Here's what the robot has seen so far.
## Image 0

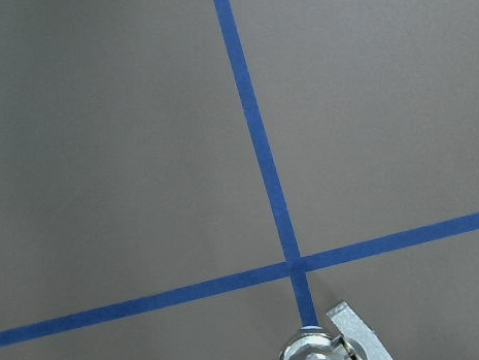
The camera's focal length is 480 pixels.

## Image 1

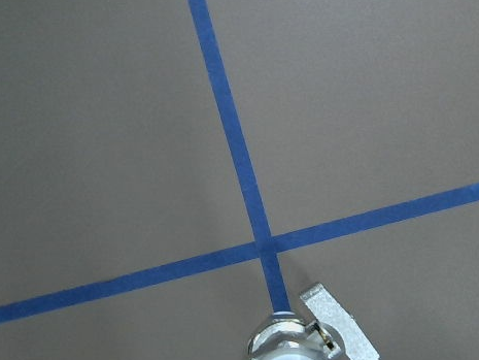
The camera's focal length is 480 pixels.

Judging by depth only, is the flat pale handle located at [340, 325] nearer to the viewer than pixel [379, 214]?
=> Yes
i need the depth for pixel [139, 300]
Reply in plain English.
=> Seen from the camera, pixel [139, 300] lies at a depth of 28.3 cm.
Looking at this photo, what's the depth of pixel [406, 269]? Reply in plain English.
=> From where the picture was taken, pixel [406, 269] is about 27.1 cm away.
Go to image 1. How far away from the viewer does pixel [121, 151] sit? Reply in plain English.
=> The photo places pixel [121, 151] at a depth of 28.6 cm.
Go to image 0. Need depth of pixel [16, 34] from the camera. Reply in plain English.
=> The z-distance from the camera to pixel [16, 34] is 34.0 cm.
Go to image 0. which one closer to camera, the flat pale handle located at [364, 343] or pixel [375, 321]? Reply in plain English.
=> Of the flat pale handle located at [364, 343] and pixel [375, 321], the camera is closer to the flat pale handle located at [364, 343].
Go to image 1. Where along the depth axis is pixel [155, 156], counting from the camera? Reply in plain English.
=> The photo places pixel [155, 156] at a depth of 28.5 cm.
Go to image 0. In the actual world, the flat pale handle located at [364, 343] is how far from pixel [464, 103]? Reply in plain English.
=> The direct distance between the flat pale handle located at [364, 343] and pixel [464, 103] works out to 16.1 cm.
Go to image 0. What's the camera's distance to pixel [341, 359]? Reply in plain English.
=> Pixel [341, 359] sits 22.9 cm from the camera.
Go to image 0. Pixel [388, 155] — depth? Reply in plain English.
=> From where the picture was taken, pixel [388, 155] is about 29.9 cm away.
